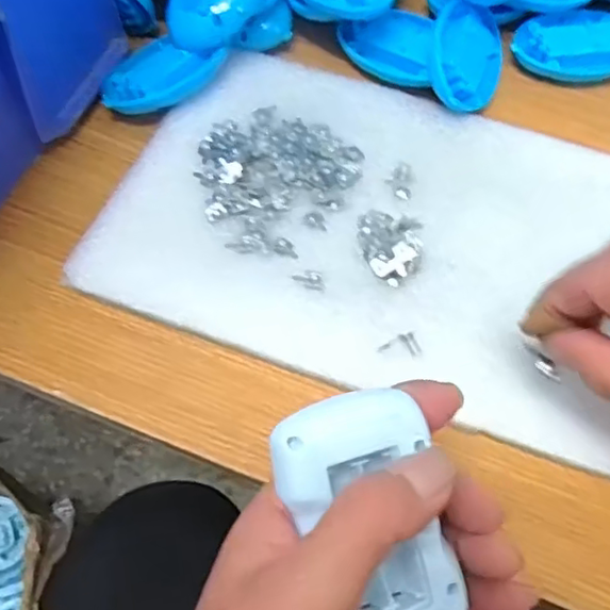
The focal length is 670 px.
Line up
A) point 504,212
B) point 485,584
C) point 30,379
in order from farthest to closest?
point 504,212 > point 30,379 > point 485,584

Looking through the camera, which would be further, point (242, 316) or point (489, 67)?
point (489, 67)

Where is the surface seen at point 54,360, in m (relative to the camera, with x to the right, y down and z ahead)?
(-0.119, 0.026, 0.320)

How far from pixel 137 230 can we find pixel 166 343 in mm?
64

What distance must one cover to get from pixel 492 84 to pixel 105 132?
23.3cm

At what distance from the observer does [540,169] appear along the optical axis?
379 mm

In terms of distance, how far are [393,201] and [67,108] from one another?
0.19 m

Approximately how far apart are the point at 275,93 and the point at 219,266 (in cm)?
12.6

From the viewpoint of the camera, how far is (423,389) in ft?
0.76

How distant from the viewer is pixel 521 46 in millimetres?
423

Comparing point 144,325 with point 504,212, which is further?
point 504,212

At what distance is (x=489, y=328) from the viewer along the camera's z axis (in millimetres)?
328

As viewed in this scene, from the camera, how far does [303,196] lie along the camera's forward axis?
360mm

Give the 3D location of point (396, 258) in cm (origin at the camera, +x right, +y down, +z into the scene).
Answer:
(4.6, -2.3, 33.6)

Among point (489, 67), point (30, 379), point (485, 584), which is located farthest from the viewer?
point (489, 67)

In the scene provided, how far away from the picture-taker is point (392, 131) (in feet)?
1.27

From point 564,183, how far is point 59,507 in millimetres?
519

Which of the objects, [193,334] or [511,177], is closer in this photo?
[193,334]

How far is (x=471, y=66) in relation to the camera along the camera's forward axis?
0.39m

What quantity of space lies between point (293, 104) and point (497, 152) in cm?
12.1

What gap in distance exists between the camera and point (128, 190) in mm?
362

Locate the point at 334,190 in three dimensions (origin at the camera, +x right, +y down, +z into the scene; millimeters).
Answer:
(16, -62, 364)

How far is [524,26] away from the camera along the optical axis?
1.416 feet
